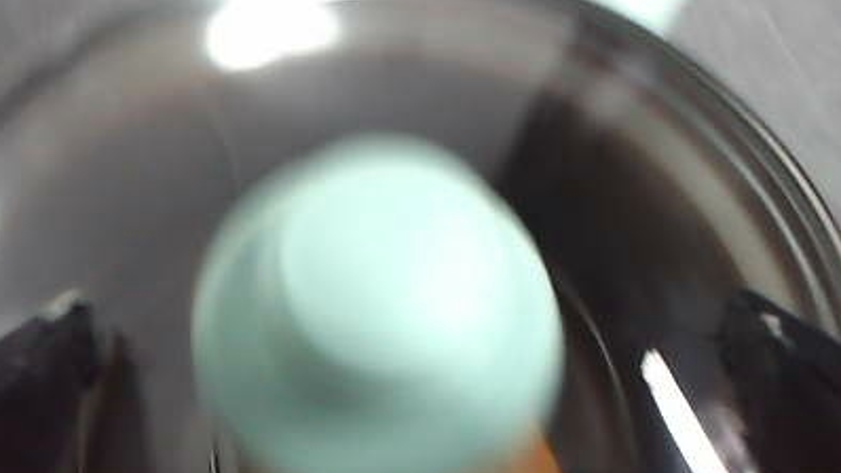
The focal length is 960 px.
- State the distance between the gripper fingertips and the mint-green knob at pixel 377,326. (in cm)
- 1.6 centimeters
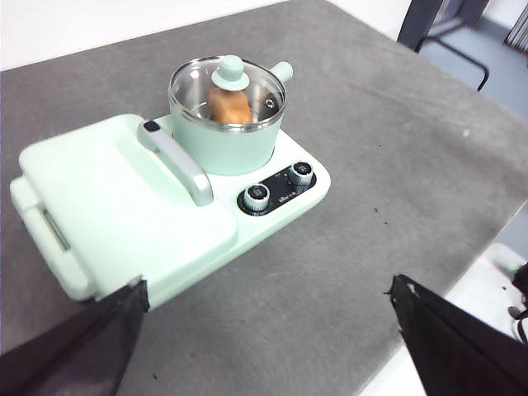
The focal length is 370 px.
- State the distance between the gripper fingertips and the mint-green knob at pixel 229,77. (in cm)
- 40.0 centimeters
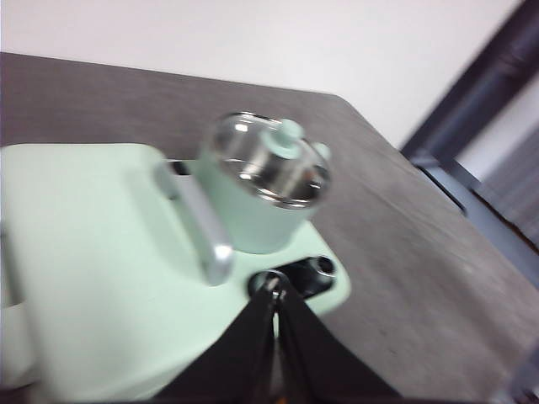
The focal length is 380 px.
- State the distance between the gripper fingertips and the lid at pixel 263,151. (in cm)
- 31.9 centimeters
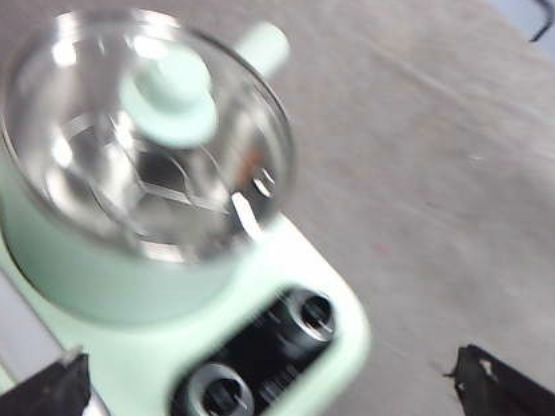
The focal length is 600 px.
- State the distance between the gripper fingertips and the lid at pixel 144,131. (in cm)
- 20.0 centimeters
